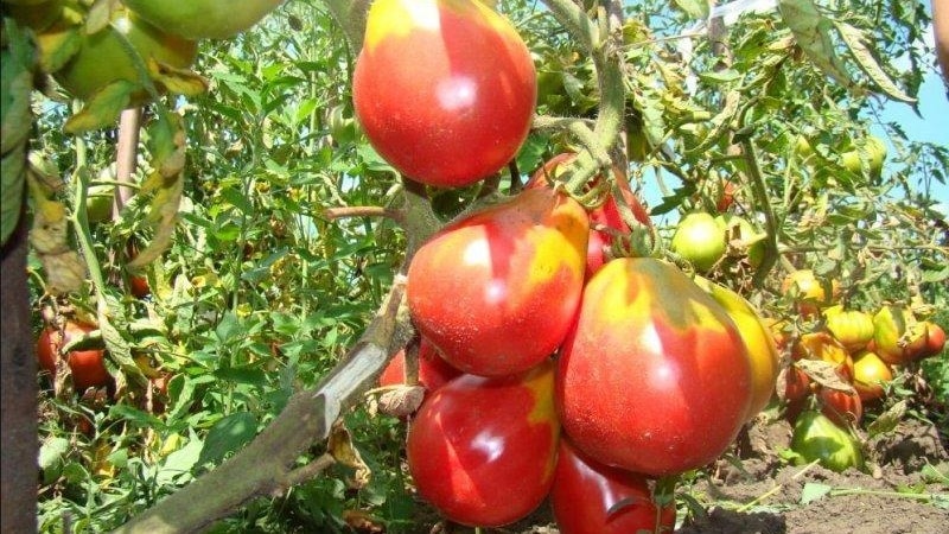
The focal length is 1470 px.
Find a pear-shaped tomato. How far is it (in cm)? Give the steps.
Pixel: (651, 372)
Endpoints: (625, 258), (673, 471)
Size in pixels = √((673 - 625)² + (471 - 258)²) = 218 px
Actual size ≈ 9.0 cm
Depth = focal length · actual size / size in pixels = 1470 · 9.0 / 218 = 60.7 cm
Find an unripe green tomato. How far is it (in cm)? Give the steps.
Pixel: (825, 443)
Endpoints: (795, 425), (862, 465)
Size in pixels = √((862 - 795)² + (465 - 425)²) = 78 px
Actual size ≈ 6.5 cm
Depth = focal length · actual size / size in pixels = 1470 · 6.5 / 78 = 122.5 cm
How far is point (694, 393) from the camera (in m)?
0.594
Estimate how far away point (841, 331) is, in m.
1.380
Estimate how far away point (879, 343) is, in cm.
144.1
